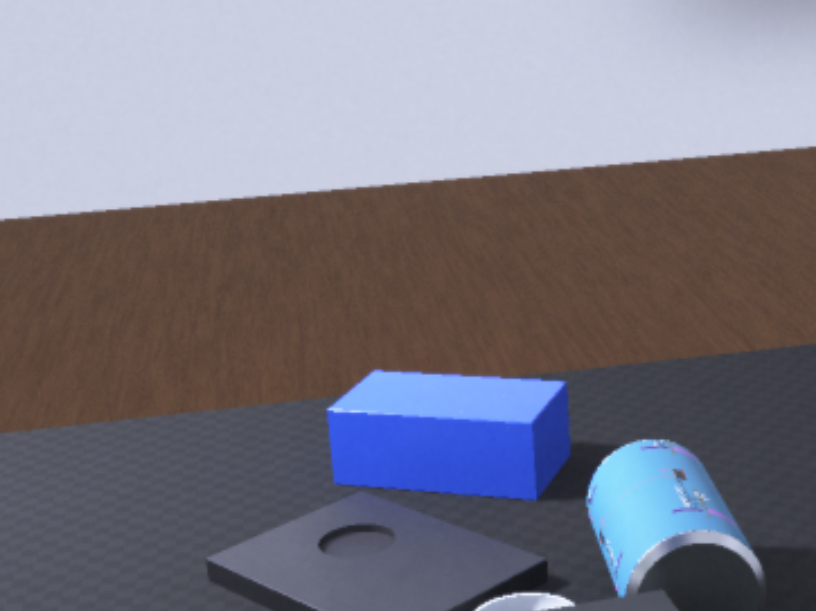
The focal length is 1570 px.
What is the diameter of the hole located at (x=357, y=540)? 42 millimetres.
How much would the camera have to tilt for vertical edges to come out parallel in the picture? 17 deg.
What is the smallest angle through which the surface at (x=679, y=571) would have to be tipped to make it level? 90 deg.
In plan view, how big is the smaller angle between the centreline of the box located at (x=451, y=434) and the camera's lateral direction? 22 deg.
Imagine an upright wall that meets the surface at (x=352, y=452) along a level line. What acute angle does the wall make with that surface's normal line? 90 deg.
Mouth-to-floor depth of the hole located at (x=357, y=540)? 5 millimetres.
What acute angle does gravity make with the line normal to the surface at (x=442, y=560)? 0 deg.
